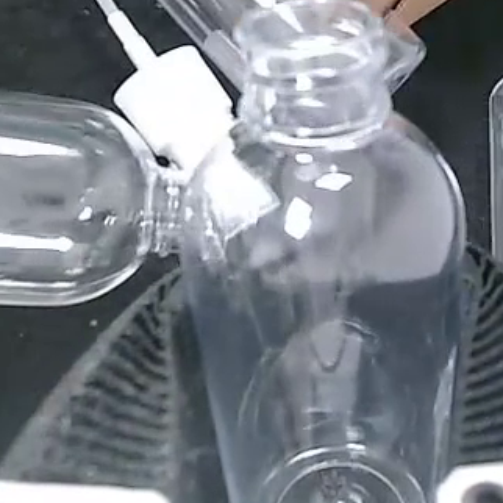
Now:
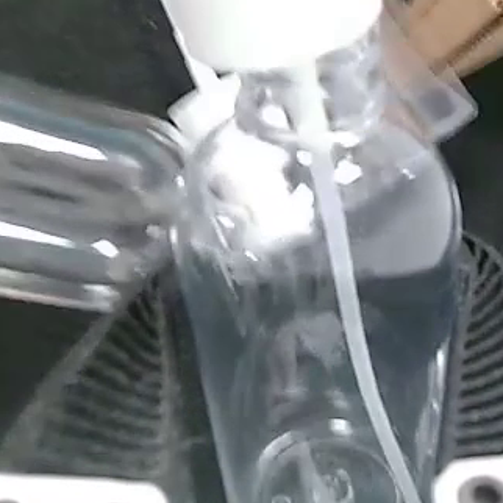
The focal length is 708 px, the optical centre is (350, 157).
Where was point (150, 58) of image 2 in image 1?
[88, 45]
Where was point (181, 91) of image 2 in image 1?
[124, 75]
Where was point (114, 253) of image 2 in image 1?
[69, 247]
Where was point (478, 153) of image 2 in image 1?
[446, 97]
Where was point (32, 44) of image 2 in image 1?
out of view
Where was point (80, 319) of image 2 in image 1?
[47, 318]
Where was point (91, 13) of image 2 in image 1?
[19, 7]
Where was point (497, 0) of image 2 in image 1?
out of view
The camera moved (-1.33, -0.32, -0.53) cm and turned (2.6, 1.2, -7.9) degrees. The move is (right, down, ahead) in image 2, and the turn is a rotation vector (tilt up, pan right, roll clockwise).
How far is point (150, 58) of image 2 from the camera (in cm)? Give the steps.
Same point in image 1: (88, 45)
Lens distortion: small
With the camera's turn undone = (88, 45) rotated by (-2.6, -1.2, 7.9) degrees = (89, 41)
Disparity in x = 89 - 150 = -61 px
Pixels from centre = 89 - 350 = -261 px
Depth = (focal length × move right - pixels from centre × move ahead) / disparity = (708 × (-1.33) - (-261) × (-0.53)) / (-61) = (-941.64 - 138.33) / (-61) = -1079.97 / (-61) = 17.7 cm
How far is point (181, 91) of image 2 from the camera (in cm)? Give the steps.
Same point in image 1: (124, 75)
Lens distortion: small
With the camera's turn undone = (124, 75) rotated by (-2.6, -1.2, 7.9) degrees = (120, 76)
Disparity in x = 120 - 181 = -61 px
Pixels from centre = 120 - 350 = -230 px
Depth = (focal length × move right - pixels from centre × move ahead) / disparity = (708 × (-1.33) - (-230) × (-0.53)) / (-61) = (-941.64 - 121.9) / (-61) = -1063.54 / (-61) = 17.4 cm
